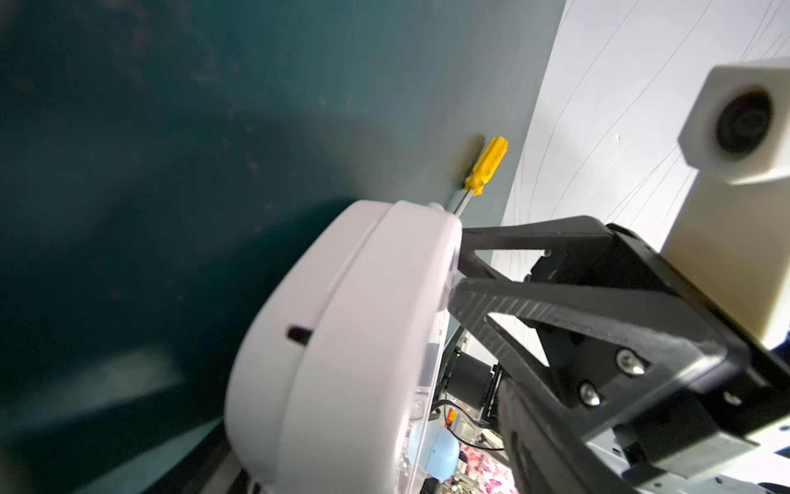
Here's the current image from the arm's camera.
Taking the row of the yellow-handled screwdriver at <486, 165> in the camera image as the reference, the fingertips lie below it.
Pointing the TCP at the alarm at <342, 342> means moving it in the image up.
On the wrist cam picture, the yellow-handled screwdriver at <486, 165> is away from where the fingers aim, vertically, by 3.6 centimetres up.
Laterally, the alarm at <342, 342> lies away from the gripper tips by 1.1 centimetres left.
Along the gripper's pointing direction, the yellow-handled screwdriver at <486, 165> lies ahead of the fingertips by 17.0 centimetres.
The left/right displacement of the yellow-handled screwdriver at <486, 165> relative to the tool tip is 7.9 centimetres right.
